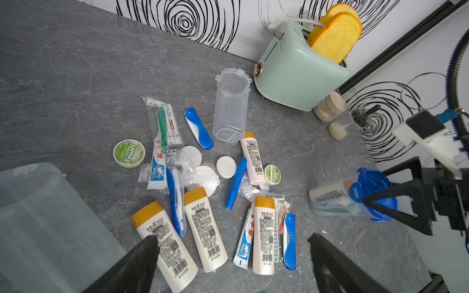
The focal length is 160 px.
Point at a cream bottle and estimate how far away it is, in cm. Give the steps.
Location: (210, 247)
Edges: (192, 233), (216, 225)
Apparent span = sqrt((216 - 192)**2 + (233 - 225)**2) = 25 px
Actual span ~ 3.8 cm
Distance = focal length * actual span / apparent span = 160 * 3.8 / 25 = 24.3 cm
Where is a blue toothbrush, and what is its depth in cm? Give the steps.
Location: (196, 125)
Edges: (187, 109), (209, 149)
Apparent span = sqrt((209 - 187)**2 + (149 - 109)**2) = 46 px
Actual span ~ 9.7 cm
Distance = focal length * actual span / apparent span = 160 * 9.7 / 46 = 33.7 cm
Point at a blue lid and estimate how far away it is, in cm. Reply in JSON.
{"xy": [373, 181], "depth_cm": 30.5}
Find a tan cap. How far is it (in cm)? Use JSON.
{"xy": [334, 101], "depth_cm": 54.6}
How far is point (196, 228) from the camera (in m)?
0.260
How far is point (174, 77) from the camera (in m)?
0.392
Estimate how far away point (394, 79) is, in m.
0.653
